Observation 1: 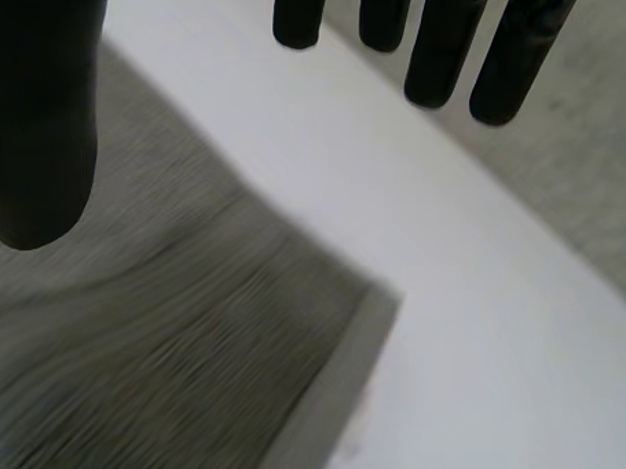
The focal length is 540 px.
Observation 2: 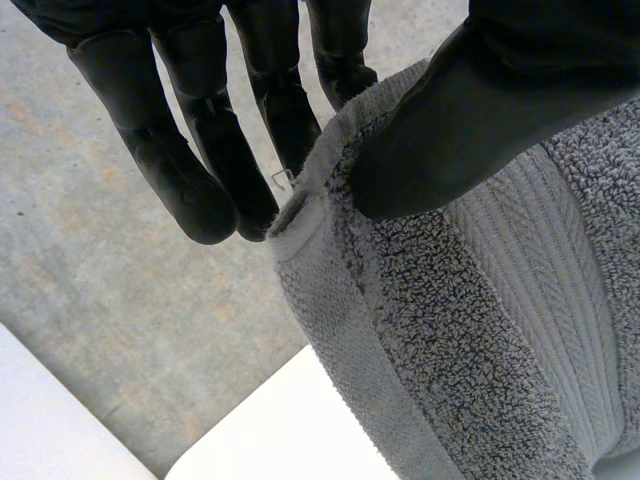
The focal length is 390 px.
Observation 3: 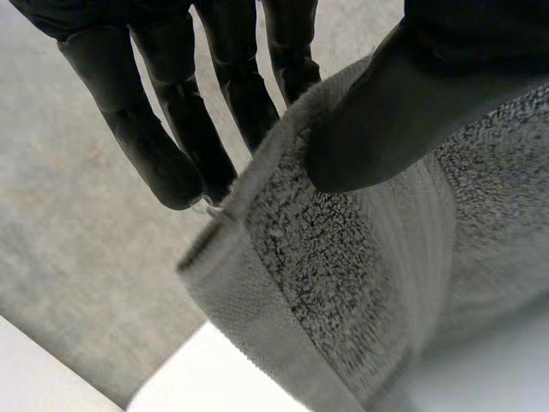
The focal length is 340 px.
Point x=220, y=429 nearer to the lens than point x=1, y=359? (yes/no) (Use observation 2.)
No.
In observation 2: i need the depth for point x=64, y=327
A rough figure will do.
About 62 cm.
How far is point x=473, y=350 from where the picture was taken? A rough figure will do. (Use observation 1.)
I'd estimate 35 cm.
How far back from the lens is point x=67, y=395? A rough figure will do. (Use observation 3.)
Roughly 59 cm.
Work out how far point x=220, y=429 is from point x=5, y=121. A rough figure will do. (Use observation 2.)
roughly 59 cm
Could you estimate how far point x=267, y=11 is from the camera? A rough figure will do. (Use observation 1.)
It's 58 cm away.
